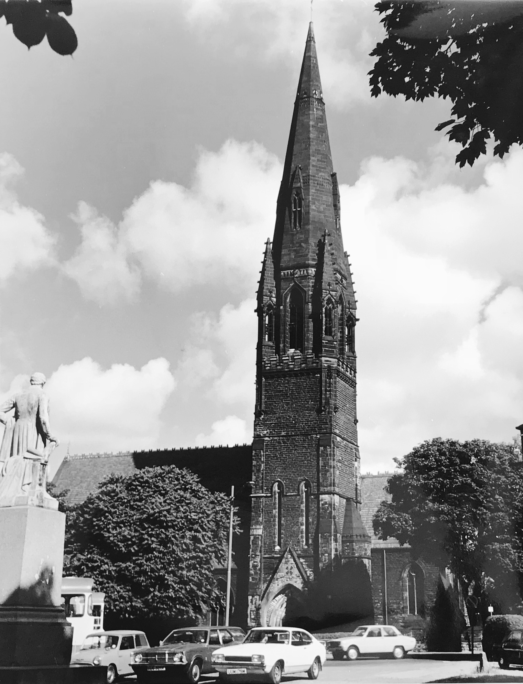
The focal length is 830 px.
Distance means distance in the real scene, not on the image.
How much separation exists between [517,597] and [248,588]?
15.3 metres

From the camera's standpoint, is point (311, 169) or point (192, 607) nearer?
point (192, 607)

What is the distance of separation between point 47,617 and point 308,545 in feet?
119

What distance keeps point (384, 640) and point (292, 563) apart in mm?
11703

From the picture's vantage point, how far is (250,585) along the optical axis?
46469 millimetres

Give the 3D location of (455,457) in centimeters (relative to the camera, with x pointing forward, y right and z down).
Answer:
(4122, 966, 576)

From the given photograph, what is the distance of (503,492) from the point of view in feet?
131

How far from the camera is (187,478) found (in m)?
44.9

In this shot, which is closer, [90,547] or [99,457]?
[90,547]

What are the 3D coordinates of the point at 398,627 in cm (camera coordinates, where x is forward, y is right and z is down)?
(4872, 804, 1683)

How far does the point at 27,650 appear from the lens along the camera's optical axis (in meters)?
10.8

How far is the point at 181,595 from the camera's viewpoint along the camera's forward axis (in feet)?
132

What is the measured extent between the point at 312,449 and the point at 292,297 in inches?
381

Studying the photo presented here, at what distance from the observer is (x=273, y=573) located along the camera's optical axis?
46.0 meters

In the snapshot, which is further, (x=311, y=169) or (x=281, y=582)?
(x=311, y=169)

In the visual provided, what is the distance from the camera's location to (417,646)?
41.5m

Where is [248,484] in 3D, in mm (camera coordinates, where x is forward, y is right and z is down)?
(49312, -758, 8484)

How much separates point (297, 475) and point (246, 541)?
6.35 meters

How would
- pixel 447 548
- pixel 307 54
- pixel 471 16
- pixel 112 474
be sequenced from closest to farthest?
pixel 471 16 → pixel 447 548 → pixel 112 474 → pixel 307 54

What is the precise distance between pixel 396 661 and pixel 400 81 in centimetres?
2842

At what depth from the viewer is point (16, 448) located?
12109 millimetres

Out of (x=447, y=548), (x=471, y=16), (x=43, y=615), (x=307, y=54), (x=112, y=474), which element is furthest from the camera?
(x=307, y=54)

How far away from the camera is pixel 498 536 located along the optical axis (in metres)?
39.3
